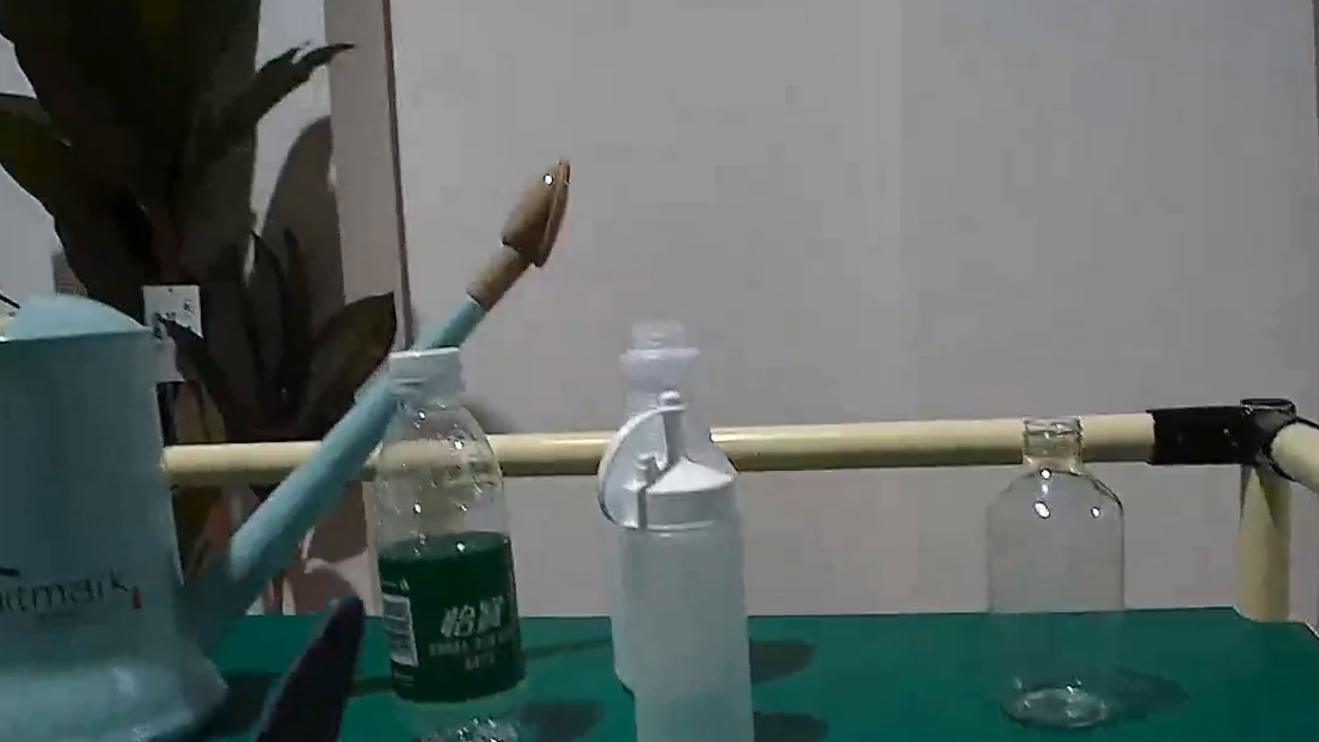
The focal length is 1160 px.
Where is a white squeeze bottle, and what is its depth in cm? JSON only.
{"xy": [666, 496], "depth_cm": 48.0}
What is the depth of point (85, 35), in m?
1.323
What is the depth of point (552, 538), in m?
1.821
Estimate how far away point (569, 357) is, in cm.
178.5
